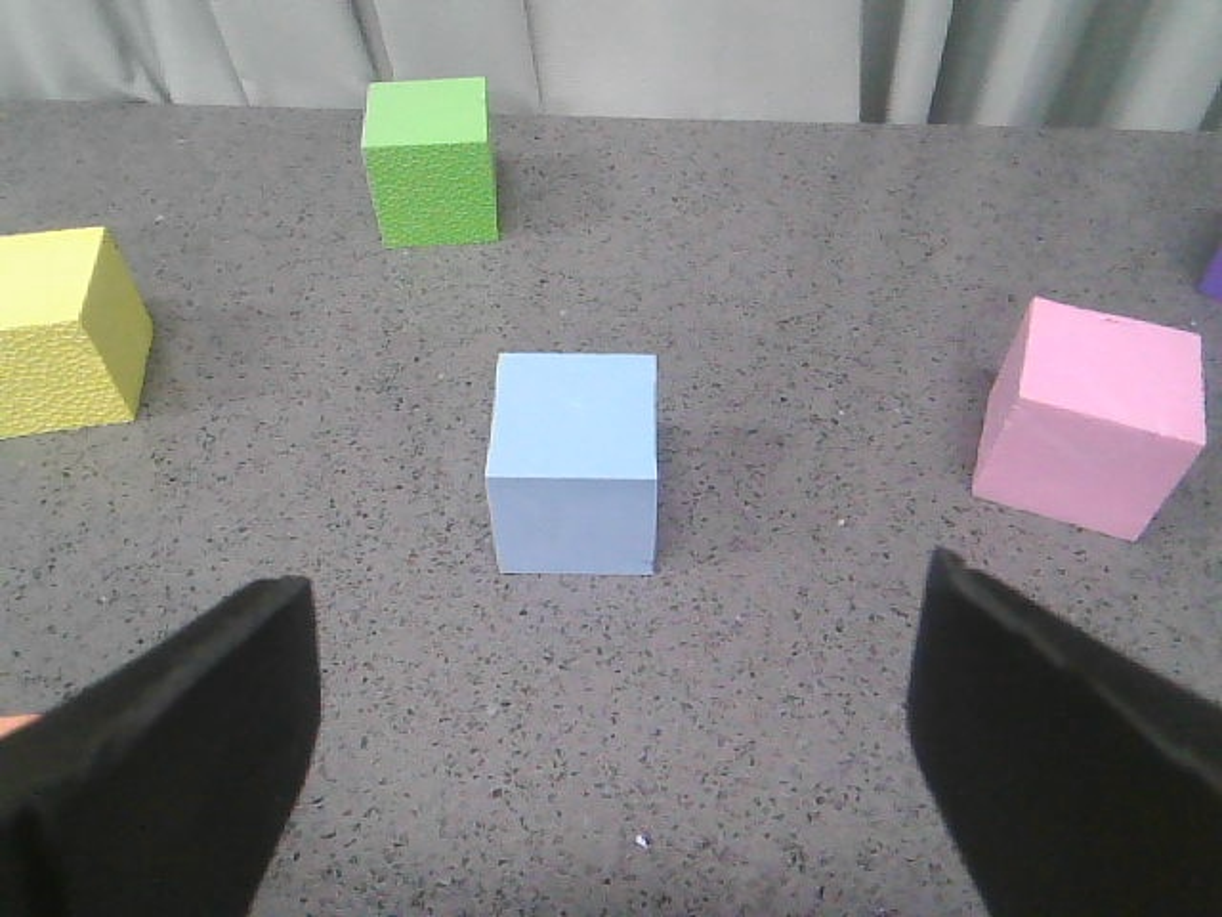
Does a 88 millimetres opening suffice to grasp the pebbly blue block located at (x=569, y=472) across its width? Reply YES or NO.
YES.
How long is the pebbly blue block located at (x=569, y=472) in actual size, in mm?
Looks like 83 millimetres.
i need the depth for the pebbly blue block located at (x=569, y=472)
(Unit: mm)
Maybe 316 millimetres.
